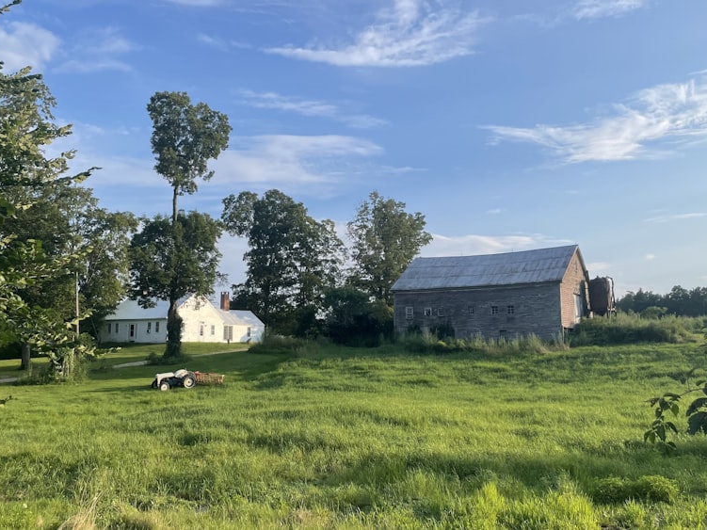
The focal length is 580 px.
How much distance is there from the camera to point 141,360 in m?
42.2

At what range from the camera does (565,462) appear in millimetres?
9196

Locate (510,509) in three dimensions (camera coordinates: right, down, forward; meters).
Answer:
(1.79, 2.79, 6.63)

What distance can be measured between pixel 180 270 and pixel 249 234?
93.7ft

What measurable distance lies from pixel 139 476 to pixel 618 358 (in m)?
23.2

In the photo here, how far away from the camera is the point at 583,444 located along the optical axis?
35.3 ft

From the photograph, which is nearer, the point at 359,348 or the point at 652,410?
the point at 652,410

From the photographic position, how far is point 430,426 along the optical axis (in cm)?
1287

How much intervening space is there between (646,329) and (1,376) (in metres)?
36.5

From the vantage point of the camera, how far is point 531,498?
7.05 meters

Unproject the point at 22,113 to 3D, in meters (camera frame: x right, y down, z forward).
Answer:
(-2.79, -1.28, 4.83)

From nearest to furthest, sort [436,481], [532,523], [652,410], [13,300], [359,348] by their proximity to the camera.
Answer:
[13,300] → [532,523] → [436,481] → [652,410] → [359,348]

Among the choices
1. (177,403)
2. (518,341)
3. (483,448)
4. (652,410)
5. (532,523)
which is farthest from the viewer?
(518,341)

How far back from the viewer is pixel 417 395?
19.5m

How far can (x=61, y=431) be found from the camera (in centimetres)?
1390

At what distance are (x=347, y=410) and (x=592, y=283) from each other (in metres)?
32.4

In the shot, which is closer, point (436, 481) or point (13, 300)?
point (13, 300)

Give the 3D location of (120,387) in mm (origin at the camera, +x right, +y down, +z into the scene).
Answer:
(-10475, 5511, 25867)

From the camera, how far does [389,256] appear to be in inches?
2425

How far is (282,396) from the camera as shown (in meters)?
19.8

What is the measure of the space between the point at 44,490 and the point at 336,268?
58003 millimetres

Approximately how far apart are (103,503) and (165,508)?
84 centimetres
